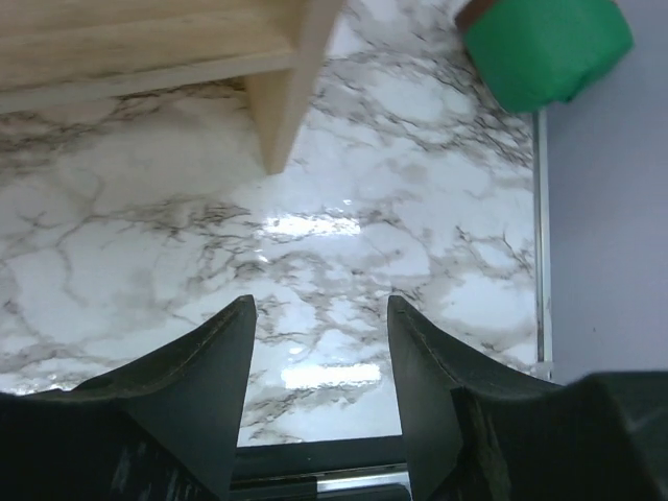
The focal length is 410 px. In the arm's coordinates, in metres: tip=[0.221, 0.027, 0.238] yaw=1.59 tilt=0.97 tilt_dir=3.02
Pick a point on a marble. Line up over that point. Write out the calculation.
Marble: at (144, 216)
Going straight down, the gripper lands at: (280, 296)
Gap right in the image ≈ -0.117 m
Gap up in the image ≈ 0.069 m
Image right, in the arm's axes = (cos(yaw), sin(yaw)) = (cos(1.59), sin(1.59)) = (-0.019, 1.000)
Image up, in the arm's axes = (-sin(yaw), cos(yaw)) = (-1.000, -0.019)
Move = gap right × image right + gap up × image up = -0.117 × (-0.019, 1.000) + 0.069 × (-1.000, -0.019) = (-0.067, -0.118) m
Target = tip + move = (0.221, 0.027) + (-0.067, -0.118) = (0.154, -0.091) m
Distance to move = √((-0.067)² + (-0.118)²) = 0.136 m
Already lined up (within 0.02 m)? 0.136 ≥ 0.02, so no
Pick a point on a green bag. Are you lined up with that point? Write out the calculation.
Green bag: at (537, 51)
Going straight down, the gripper lands at: (280, 296)
Gap right in the image ≈ 0.205 m
Gap up in the image ≈ 0.202 m
Image right, in the arm's axes = (cos(yaw), sin(yaw)) = (cos(1.59), sin(1.59)) = (-0.019, 1.000)
Image up, in the arm's axes = (-sin(yaw), cos(yaw)) = (-1.000, -0.019)
Move = gap right × image right + gap up × image up = 0.205 × (-0.019, 1.000) + 0.202 × (-1.000, -0.019) = (-0.206, 0.201) m
Target = tip + move = (0.221, 0.027) + (-0.206, 0.201) = (0.015, 0.228) m
Distance to move = √((-0.206)² + 0.201²) = 0.288 m
Lined up (within 0.02 m)? 0.288 ≥ 0.02, so no
